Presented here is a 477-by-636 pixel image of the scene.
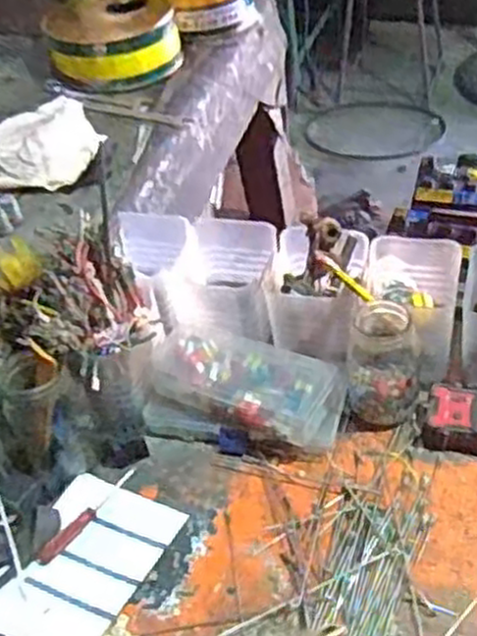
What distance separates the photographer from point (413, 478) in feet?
2.05

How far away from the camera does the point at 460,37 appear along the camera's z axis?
86.24 inches

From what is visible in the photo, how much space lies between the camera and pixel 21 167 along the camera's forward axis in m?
0.93

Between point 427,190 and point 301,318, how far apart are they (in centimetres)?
81.6

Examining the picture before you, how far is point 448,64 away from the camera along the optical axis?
2.16 m

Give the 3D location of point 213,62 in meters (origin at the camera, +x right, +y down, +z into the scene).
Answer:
(-0.026, -0.342, 1.102)

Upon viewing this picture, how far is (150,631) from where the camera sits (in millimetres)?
564

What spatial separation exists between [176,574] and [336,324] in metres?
0.26

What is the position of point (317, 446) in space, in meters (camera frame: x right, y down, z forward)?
(0.068, 0.110, 0.650)

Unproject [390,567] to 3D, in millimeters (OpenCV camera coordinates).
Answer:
(115, 191, 565)

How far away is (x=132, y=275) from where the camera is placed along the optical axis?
714 millimetres

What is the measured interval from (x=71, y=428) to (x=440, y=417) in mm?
307

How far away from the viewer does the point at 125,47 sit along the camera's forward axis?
1.05 meters

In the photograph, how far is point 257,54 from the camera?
46.84 inches

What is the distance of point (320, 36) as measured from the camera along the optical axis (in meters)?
2.16

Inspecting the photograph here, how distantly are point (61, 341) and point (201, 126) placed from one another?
1.547 ft

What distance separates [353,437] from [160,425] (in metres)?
0.17
